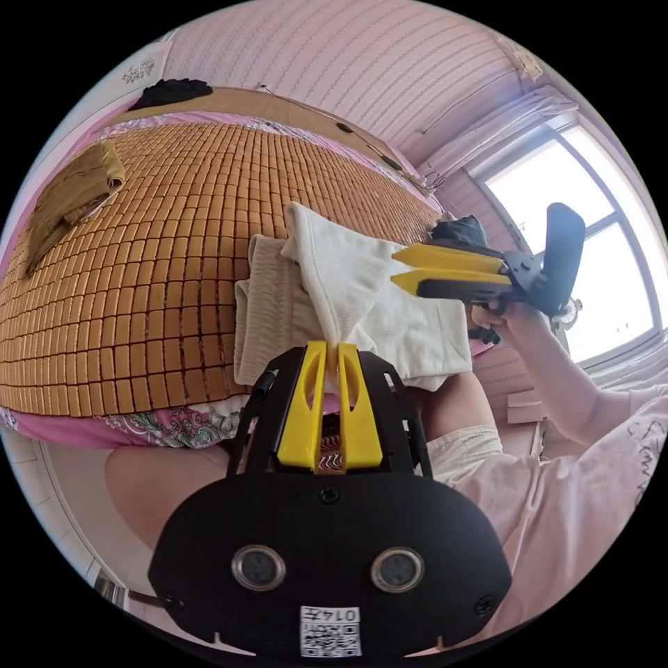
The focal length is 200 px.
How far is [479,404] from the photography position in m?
0.38

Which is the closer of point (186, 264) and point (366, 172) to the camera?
point (186, 264)

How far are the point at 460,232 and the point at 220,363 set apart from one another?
893 millimetres

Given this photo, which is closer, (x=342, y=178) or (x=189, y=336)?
(x=189, y=336)

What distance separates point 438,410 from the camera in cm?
40.6

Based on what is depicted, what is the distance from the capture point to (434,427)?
1.247 ft

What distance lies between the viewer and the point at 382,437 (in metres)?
0.07

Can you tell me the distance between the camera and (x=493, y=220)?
122.3 centimetres

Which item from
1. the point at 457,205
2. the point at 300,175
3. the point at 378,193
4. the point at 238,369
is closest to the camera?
the point at 238,369

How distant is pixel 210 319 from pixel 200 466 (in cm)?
19.7

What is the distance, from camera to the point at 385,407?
78 mm

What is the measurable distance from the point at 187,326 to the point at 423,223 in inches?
37.98

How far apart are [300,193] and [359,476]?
0.53 meters

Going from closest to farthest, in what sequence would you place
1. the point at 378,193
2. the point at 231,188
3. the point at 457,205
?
the point at 231,188, the point at 378,193, the point at 457,205

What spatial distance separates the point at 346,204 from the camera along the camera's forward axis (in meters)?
0.47

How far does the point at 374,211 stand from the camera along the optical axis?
21.19 inches

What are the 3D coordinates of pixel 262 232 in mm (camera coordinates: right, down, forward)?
(-128, -189, 297)

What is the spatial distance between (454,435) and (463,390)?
0.14 meters

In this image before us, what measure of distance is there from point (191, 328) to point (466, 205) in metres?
2.24

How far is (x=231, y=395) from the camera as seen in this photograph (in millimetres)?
212

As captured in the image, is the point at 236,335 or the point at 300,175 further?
the point at 300,175

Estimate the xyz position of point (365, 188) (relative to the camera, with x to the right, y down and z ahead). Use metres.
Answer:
(0.106, -0.545, 0.572)

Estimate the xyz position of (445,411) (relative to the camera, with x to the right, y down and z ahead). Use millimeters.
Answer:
(250, 161, 390)
